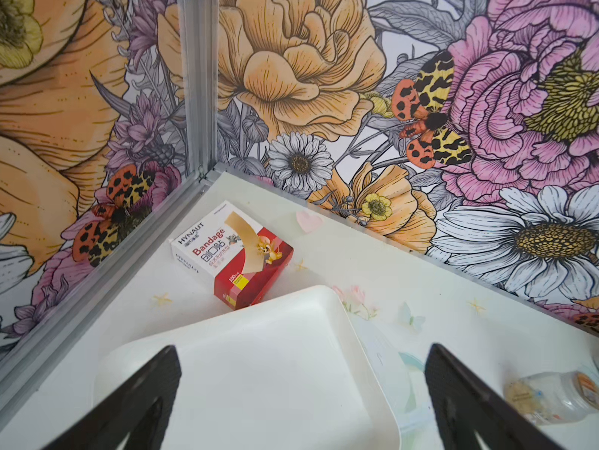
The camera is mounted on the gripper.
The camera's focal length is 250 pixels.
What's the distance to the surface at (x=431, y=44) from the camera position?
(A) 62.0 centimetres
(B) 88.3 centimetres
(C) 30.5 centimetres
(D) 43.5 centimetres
(C) 30.5 centimetres

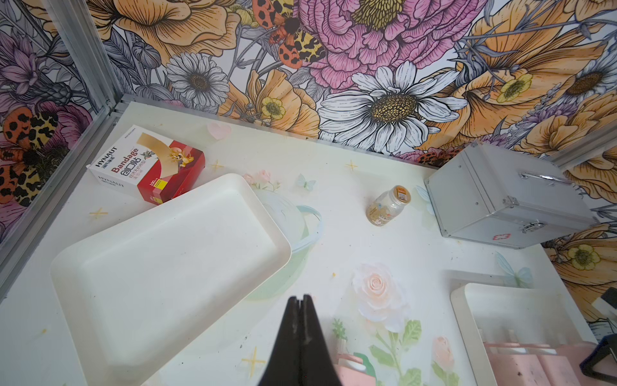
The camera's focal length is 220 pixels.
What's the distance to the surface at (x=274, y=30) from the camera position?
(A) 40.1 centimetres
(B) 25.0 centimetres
(A) 40.1 centimetres

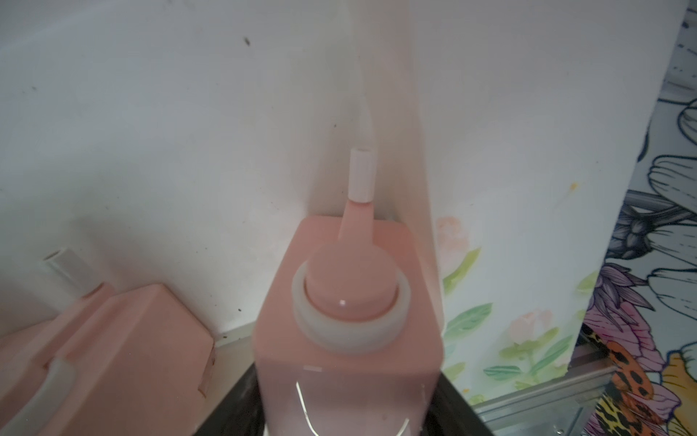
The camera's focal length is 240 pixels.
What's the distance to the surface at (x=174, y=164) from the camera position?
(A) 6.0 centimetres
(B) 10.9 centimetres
(B) 10.9 centimetres

